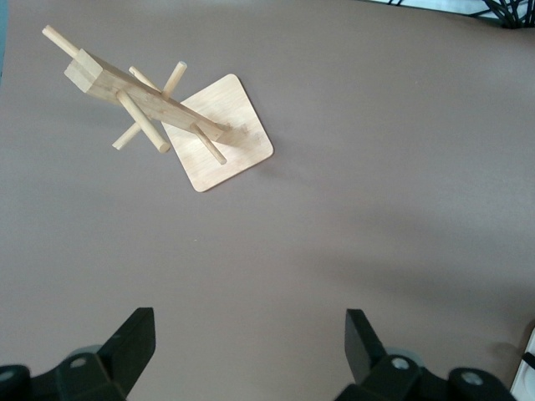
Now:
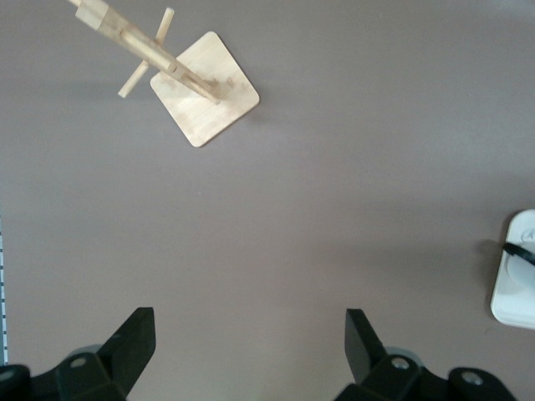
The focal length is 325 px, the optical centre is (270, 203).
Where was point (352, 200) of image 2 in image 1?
[358, 274]
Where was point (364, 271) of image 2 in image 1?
hidden
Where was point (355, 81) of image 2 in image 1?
[379, 148]
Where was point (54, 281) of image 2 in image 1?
[30, 307]
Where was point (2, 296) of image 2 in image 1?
out of view
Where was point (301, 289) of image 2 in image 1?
[289, 361]
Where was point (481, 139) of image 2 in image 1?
[510, 231]
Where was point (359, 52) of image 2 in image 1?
[387, 117]
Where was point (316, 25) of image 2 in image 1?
[344, 83]
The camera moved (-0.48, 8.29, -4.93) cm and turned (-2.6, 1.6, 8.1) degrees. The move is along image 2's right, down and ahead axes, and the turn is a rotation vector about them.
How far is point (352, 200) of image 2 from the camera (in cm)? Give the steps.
Same point in image 1: (358, 274)
Lens distortion: small
With the camera's turn undone = (358, 274) rotated by (2.6, -1.6, -8.1) degrees = (356, 246)
Shift in y = 246 - 200 = 46 px
Pixels from centre = 246 - 203 = 43 px
Depth = (focal length * move down - pixels from centre * move ahead) / shift = (325 * 8.29 - 43 * (-4.93)) / 46 = (2694.25 - (-211.99)) / 46 = 2906.24 / 46 = 63.2 cm
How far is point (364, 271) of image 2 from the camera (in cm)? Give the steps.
Same point in image 1: hidden, so can't triangulate
Estimated depth ≈ 63.7 cm
